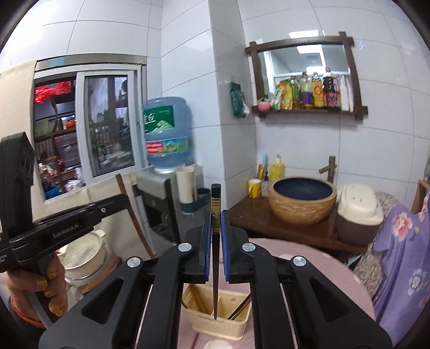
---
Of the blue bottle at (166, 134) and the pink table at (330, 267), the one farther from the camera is the blue bottle.
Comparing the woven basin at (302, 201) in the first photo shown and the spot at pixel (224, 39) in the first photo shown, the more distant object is the spot at pixel (224, 39) in the first photo shown.
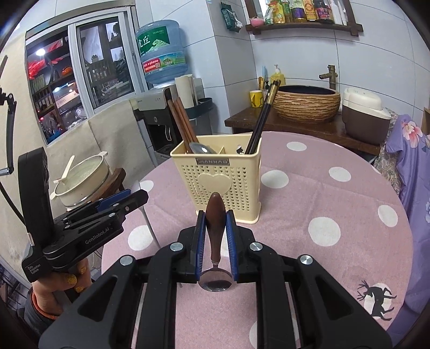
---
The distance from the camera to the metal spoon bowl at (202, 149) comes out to 0.263 meters.
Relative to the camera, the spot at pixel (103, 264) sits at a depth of 0.264 meters.
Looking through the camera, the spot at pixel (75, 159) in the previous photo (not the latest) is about 0.740 meters away.
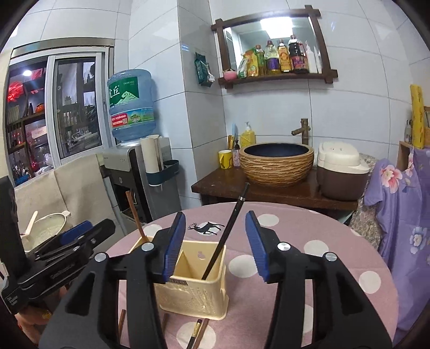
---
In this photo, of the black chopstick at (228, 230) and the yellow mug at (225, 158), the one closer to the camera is the black chopstick.
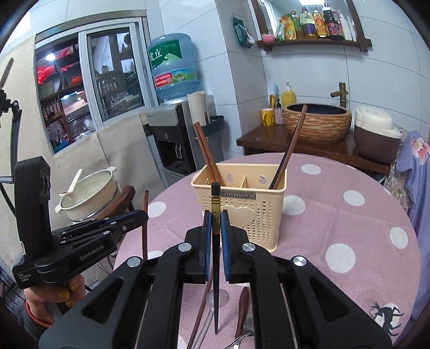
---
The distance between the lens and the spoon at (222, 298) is 0.217 meters.
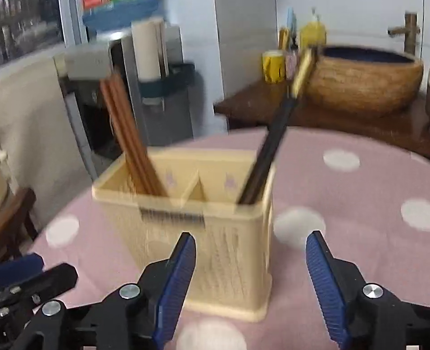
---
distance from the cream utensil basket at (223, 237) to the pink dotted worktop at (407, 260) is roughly 0.248 meters
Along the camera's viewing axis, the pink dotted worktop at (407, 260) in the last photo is 0.269 meters out.
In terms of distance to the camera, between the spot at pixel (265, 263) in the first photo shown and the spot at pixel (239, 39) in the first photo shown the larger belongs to the spot at pixel (239, 39) in the first photo shown.
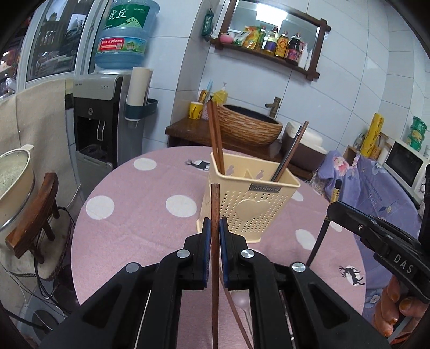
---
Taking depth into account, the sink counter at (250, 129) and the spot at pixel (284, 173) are 0.505 meters apart.
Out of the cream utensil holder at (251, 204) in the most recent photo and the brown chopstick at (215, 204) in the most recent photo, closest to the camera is the brown chopstick.
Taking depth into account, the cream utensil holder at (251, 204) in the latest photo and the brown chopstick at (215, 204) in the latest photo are 0.124 meters apart.
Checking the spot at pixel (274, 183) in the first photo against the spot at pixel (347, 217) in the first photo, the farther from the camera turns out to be the spot at pixel (274, 183) in the first photo.
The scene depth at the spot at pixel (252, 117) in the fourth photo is 0.956 meters.
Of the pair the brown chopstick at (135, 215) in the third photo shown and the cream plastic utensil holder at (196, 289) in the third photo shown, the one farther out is the brown chopstick.
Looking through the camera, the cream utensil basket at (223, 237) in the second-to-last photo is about 0.191 meters away.
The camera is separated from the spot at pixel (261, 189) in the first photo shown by 1.059 meters.
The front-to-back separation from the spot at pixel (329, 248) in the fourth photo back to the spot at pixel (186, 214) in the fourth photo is 0.183 meters.
